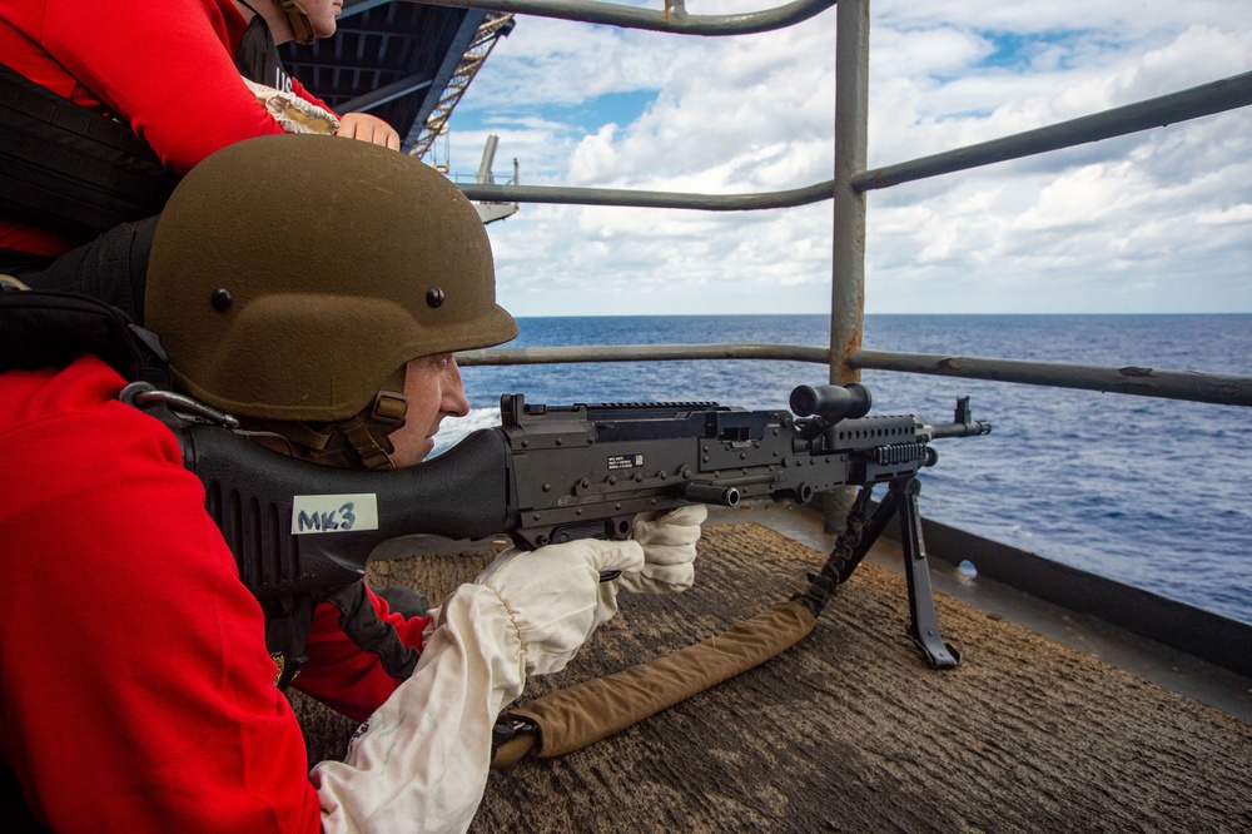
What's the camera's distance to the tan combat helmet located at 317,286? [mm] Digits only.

755

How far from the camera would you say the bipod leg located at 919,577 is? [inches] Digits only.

52.2

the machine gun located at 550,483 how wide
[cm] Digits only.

14.1

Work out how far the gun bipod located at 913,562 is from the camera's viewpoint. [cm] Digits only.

134.4

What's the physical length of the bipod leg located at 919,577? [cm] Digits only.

28.3

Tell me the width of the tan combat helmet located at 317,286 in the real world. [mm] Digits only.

269

